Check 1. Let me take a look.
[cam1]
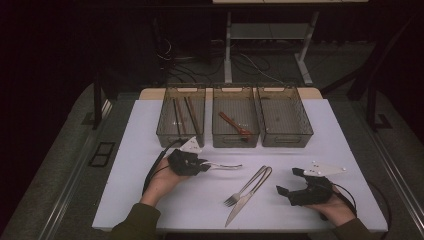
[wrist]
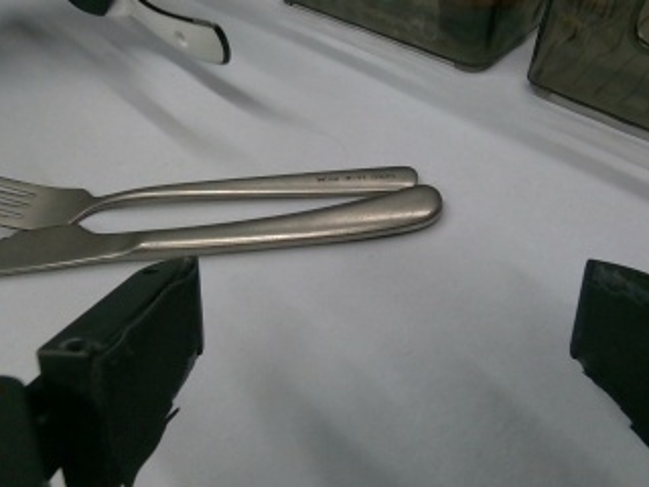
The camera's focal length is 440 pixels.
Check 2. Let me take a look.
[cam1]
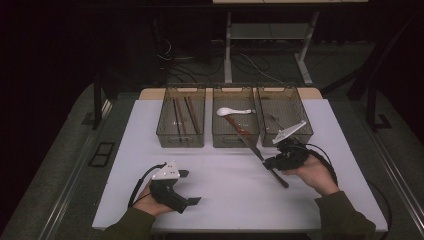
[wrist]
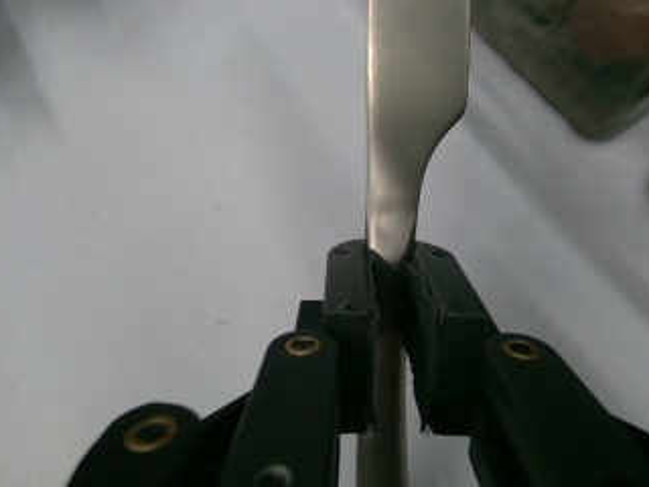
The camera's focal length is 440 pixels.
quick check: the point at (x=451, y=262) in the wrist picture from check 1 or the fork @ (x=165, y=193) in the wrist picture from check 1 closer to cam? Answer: The point at (x=451, y=262) in the wrist picture from check 1.
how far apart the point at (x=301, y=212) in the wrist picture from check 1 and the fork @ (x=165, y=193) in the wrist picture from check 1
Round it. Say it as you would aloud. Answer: Six centimetres.
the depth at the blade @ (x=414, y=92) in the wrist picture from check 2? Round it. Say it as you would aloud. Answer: Eight centimetres.
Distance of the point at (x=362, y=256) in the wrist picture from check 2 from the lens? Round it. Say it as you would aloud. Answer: Nine centimetres.
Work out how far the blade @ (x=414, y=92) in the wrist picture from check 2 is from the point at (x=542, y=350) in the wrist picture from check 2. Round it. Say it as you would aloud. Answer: Five centimetres.
